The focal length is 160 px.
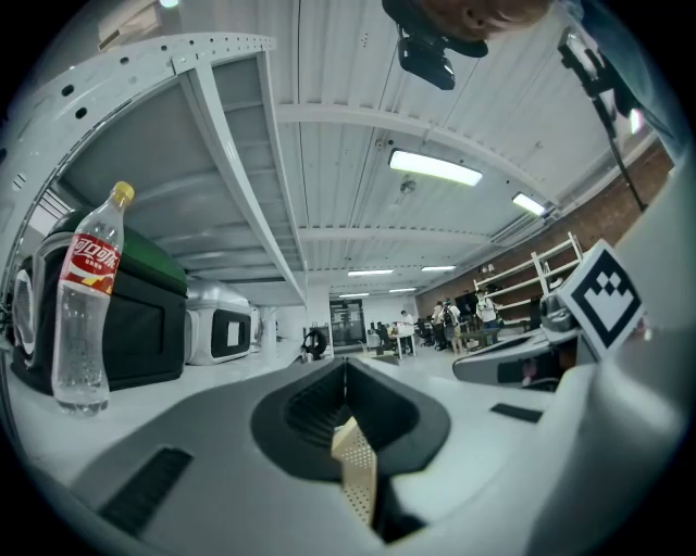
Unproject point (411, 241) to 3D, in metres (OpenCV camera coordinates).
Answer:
(1.480, -0.837, 3.515)

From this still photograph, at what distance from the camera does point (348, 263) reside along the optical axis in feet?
14.475

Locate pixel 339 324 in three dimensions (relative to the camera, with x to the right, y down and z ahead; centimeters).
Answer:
(-19.4, 140.7, 491.6)

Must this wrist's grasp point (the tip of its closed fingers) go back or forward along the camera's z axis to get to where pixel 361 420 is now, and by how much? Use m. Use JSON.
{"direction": "back", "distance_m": 0.027}

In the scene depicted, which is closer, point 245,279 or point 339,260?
point 245,279

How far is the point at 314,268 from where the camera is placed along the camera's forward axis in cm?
451.6

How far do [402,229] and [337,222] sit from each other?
4.269 ft

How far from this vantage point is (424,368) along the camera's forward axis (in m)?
3.065

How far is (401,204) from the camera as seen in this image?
239.6cm

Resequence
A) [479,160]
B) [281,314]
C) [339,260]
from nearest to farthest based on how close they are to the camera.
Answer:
[479,160] < [339,260] < [281,314]

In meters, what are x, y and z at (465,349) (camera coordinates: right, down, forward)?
(3.239, 1.919, 3.656)

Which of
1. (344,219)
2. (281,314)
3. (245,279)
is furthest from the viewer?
(281,314)

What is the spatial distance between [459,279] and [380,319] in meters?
2.868

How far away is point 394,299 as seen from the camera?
5.228 meters

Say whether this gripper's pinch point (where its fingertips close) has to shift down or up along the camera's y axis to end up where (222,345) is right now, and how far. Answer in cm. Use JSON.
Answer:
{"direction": "down", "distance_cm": 15.1}

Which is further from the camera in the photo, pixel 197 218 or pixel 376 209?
pixel 376 209

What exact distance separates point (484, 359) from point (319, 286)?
5172mm

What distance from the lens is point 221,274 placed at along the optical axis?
0.767 meters

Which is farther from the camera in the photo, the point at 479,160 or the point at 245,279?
the point at 479,160

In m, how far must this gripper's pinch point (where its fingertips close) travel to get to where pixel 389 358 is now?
1.655

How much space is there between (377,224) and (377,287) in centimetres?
245.8

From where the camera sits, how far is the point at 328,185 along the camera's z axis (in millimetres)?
1945

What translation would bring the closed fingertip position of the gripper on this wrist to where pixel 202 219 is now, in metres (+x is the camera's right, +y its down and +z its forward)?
(-0.426, -0.225, 0.263)

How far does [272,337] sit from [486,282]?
208.29 inches

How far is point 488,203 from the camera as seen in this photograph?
2304 millimetres

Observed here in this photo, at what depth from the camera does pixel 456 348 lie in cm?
379.5

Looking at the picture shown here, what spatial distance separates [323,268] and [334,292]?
0.827 meters
